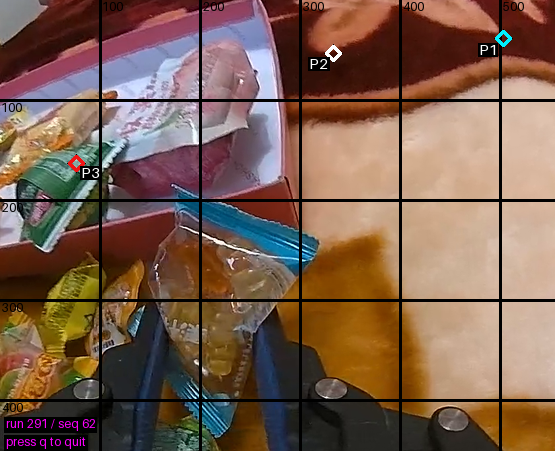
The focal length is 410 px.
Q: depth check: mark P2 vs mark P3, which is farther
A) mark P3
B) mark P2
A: B
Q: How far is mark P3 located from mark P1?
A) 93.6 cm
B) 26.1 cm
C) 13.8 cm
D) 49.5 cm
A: B
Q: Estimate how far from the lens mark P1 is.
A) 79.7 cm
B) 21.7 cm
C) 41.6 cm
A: B
